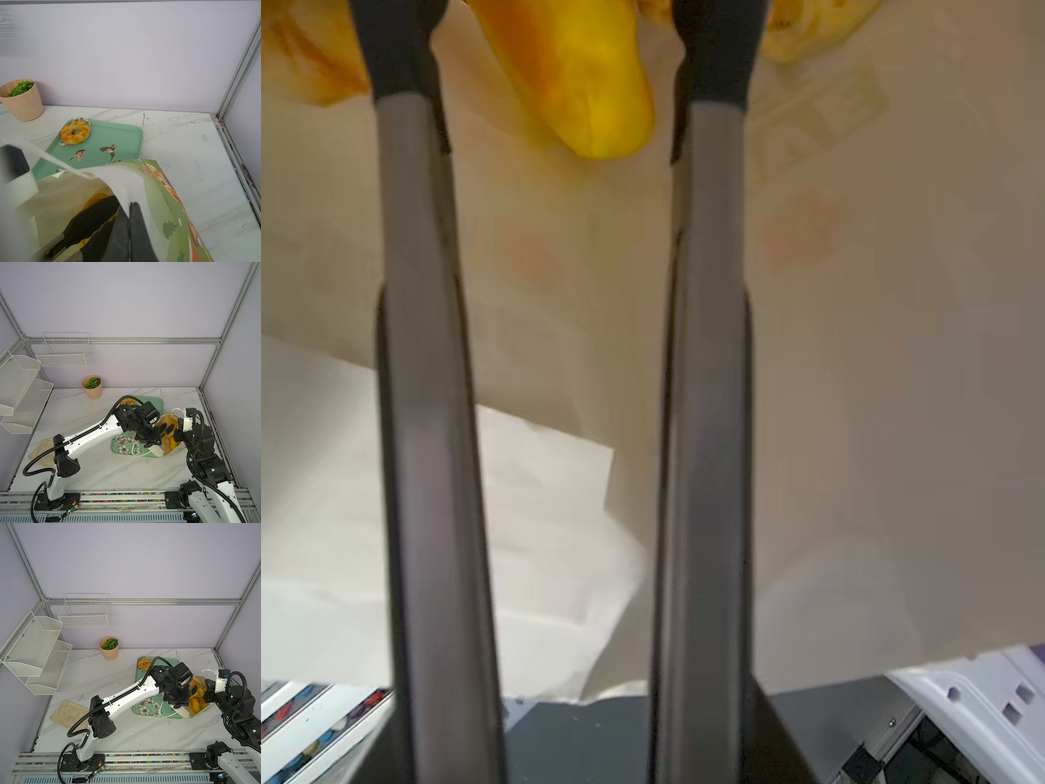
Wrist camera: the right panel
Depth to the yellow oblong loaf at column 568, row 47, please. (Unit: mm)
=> 171 millimetres.
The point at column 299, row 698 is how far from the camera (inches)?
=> 12.2 inches.
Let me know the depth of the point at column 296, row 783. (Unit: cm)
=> 32.6 centimetres.
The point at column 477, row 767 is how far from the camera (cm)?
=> 6.1 centimetres.
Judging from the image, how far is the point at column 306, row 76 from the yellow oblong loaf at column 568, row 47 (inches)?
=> 3.0 inches.
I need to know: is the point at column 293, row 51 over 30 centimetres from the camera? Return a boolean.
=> False
